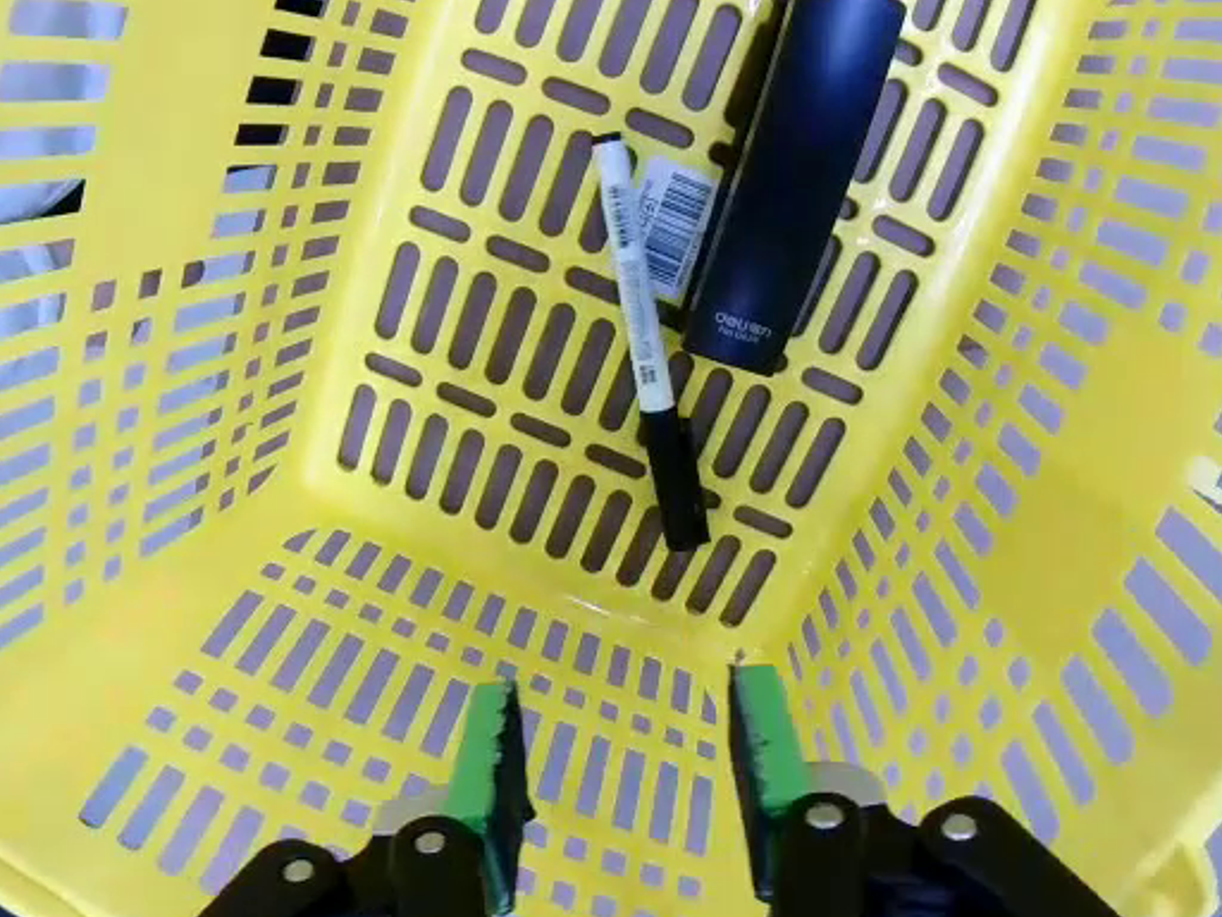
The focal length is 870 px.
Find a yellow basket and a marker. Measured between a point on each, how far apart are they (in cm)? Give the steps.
Yellow basket: pixel (225, 450), depth ≈ 25.3 cm
Marker: pixel (671, 454), depth ≈ 27.5 cm
Difference in the image plane ≈ 13.9 cm
Depth difference = 27.5 − 25.3 = 2.2 cm
Straight-line distance = √(difference in the image plane² + depth difference²) = √(13.9² + 2.2²) = 14.1 cm
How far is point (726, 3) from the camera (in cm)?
23.0
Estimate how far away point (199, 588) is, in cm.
25.1
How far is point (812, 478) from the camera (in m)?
0.283
